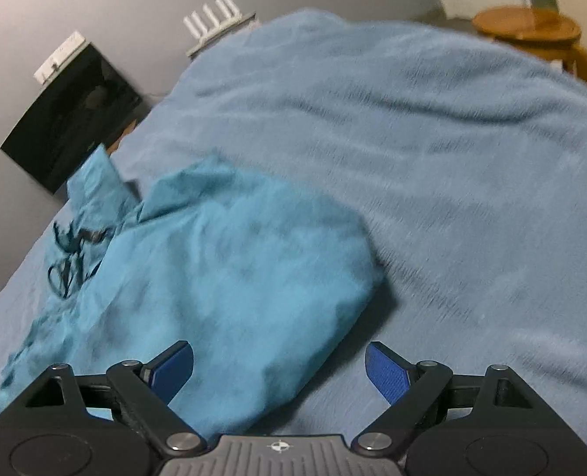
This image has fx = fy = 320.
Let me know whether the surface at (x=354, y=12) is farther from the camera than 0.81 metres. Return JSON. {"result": true}
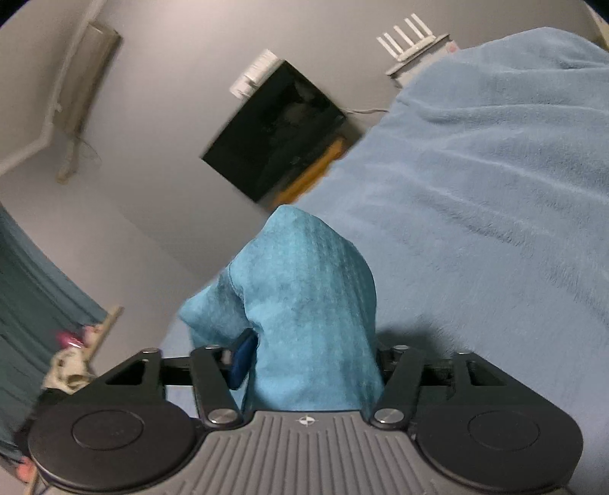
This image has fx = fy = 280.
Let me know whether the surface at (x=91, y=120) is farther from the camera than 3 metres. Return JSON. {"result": false}
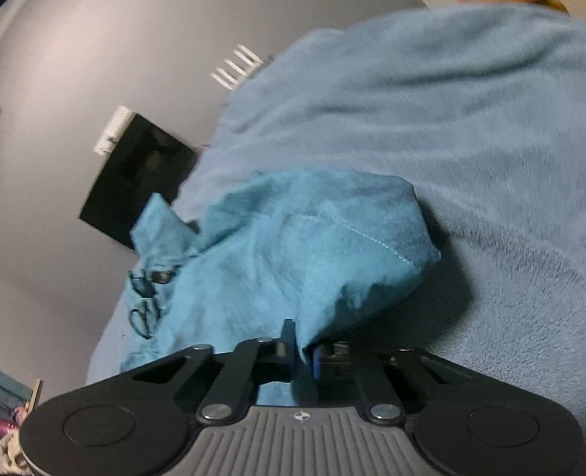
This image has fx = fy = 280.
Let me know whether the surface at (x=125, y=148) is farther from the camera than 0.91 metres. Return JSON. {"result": true}
